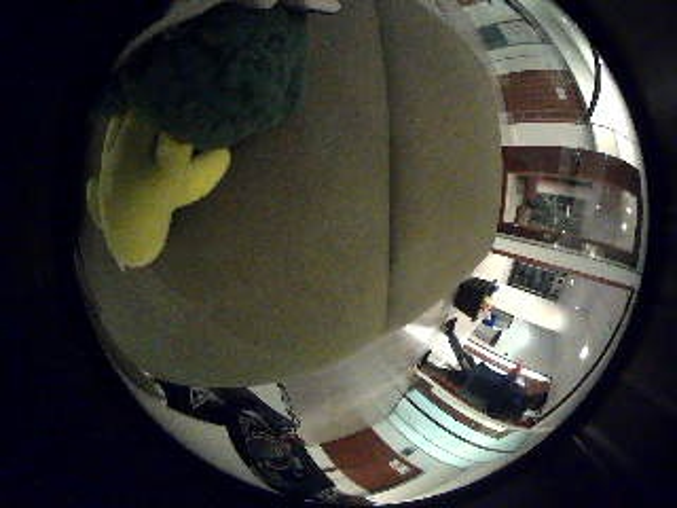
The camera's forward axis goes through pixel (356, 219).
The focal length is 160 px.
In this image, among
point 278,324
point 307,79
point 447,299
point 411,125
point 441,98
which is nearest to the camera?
point 307,79

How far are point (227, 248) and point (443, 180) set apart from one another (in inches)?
10.60

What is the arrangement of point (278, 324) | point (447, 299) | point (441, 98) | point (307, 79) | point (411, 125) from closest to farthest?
point (307, 79) → point (278, 324) → point (411, 125) → point (441, 98) → point (447, 299)

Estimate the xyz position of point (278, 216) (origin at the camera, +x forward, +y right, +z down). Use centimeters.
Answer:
(11.3, -6.2, 0.0)

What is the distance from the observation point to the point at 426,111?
0.179 metres

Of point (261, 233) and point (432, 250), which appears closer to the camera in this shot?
point (261, 233)

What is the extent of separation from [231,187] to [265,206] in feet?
0.094

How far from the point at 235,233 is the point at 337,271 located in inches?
3.76

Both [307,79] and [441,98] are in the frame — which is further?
[441,98]

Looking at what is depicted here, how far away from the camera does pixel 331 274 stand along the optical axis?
0.474 feet

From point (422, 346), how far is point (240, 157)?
2.051 m

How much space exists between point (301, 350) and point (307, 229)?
14.6 centimetres

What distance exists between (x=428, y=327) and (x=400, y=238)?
1615 millimetres

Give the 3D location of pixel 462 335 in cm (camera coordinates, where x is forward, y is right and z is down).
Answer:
(185.9, 169.5, 194.5)

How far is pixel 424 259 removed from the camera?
0.735 ft

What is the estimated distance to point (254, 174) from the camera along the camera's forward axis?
0.323 ft

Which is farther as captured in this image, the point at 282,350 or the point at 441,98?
the point at 441,98

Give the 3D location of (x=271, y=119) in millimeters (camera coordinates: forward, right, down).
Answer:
(89, -60, -67)

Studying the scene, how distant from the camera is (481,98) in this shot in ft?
0.980

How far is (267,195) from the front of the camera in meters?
0.106

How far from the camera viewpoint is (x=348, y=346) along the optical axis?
0.576 feet

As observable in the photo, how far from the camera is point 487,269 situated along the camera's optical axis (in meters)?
2.050

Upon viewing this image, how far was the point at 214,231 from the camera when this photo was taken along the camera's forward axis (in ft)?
0.289
